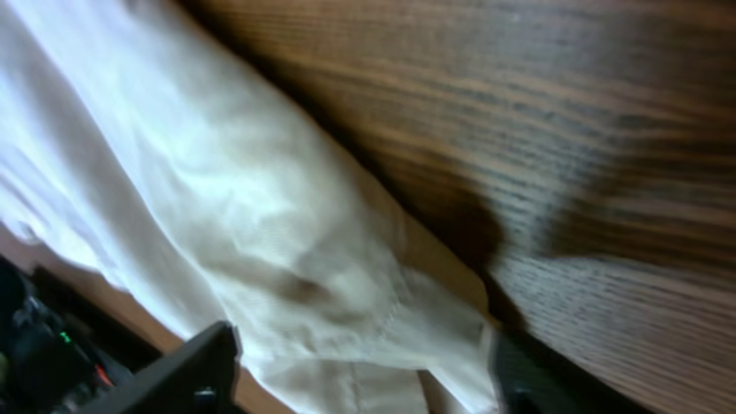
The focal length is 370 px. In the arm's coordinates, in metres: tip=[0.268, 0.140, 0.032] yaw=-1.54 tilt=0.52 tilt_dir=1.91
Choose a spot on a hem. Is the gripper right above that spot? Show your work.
Hem: at (362, 347)
Where the gripper would land: (391, 300)
Offset right in the image ≈ -0.007 m
Offset up in the image ≈ -0.019 m
Image right, in the arm's axes = (cos(yaw), sin(yaw)) = (cos(-1.54), sin(-1.54)) = (0.031, -1.000)
Image up, in the arm's axes = (-sin(yaw), cos(yaw)) = (1.000, 0.031)
Move = offset right * image right + offset up * image up = -0.007 * (0.031, -1.000) + (-0.019) * (1.000, 0.031) = (-0.019, 0.006) m
Goal = tip + move = (0.268, 0.140) + (-0.019, 0.006) = (0.249, 0.146) m
Distance to move = sqrt((-0.019)^2 + 0.006^2) = 0.01992 m
Lined up (within 0.02 m)? 0.01992 < 0.02, so yes
